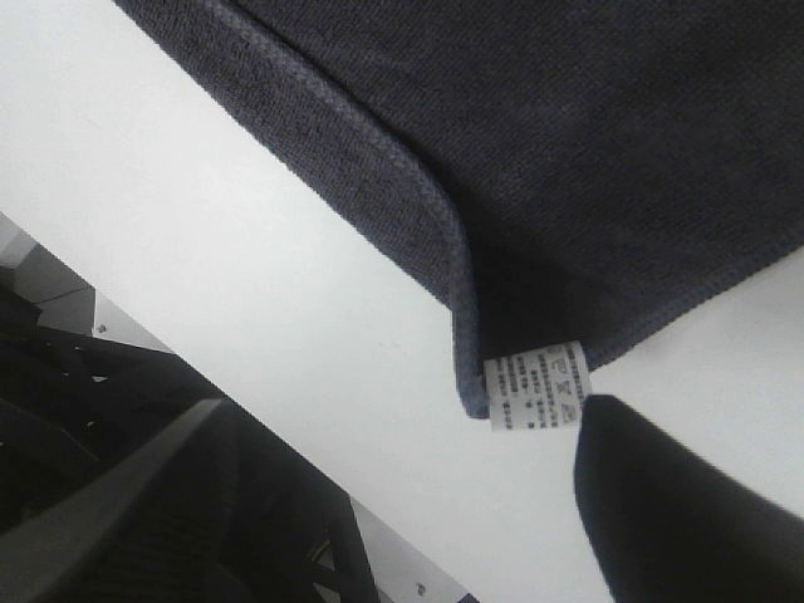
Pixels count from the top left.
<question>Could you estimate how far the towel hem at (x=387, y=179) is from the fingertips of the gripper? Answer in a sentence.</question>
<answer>It's 0.075 metres.</answer>
